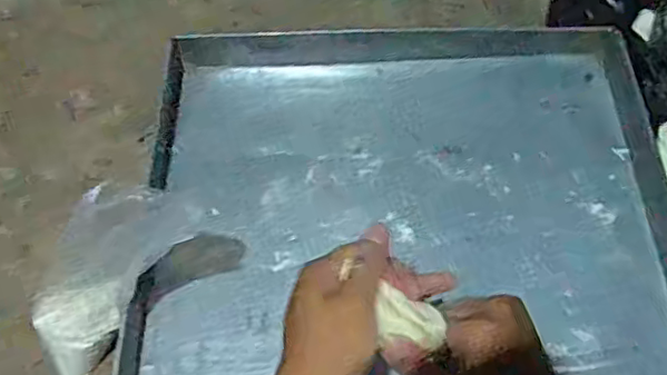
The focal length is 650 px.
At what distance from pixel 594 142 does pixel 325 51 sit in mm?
327

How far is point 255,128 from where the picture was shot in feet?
2.433

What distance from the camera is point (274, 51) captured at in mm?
776

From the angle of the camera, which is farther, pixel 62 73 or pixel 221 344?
pixel 62 73

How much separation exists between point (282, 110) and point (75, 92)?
251mm

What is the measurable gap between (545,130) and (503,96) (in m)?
0.064

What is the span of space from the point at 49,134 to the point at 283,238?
30.8 cm

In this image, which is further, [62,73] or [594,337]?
[62,73]

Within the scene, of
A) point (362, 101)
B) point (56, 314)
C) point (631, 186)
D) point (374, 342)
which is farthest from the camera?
point (362, 101)

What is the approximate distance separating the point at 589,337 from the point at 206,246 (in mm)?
384

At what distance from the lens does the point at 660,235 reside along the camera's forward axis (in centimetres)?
64.2

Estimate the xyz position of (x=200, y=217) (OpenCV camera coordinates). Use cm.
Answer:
(-13.5, 3.0, 67.7)

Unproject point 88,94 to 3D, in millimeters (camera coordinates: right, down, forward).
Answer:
(-290, -112, 781)

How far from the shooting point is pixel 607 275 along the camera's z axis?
63.7cm

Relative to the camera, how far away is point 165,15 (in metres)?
0.847

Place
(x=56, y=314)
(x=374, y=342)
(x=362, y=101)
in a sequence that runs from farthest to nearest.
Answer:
(x=362, y=101), (x=56, y=314), (x=374, y=342)

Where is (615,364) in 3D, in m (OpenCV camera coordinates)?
(0.263, 0.164, 0.601)

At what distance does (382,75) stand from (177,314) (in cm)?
35.6

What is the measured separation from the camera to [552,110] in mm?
734

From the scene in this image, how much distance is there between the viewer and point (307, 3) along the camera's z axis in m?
0.843

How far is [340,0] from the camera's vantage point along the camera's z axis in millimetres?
836

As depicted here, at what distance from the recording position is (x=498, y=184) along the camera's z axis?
69.9 cm
